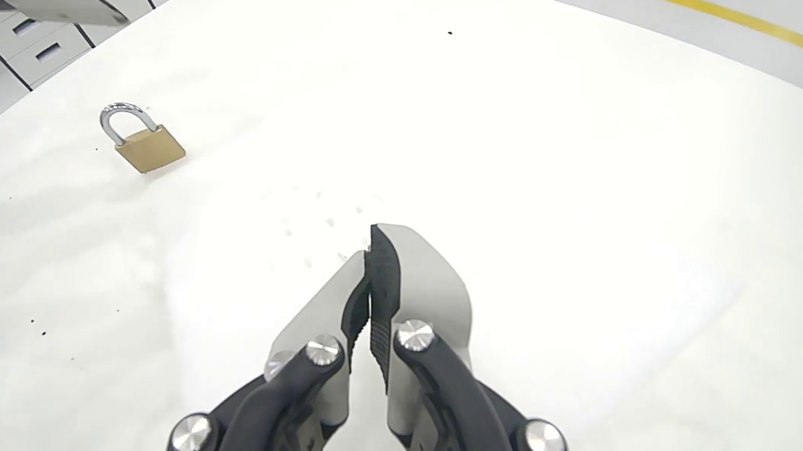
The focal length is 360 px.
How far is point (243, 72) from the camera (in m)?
0.361
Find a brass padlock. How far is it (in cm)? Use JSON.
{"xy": [152, 148], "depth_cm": 30.5}
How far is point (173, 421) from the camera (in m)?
0.203
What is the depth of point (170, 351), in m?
0.226
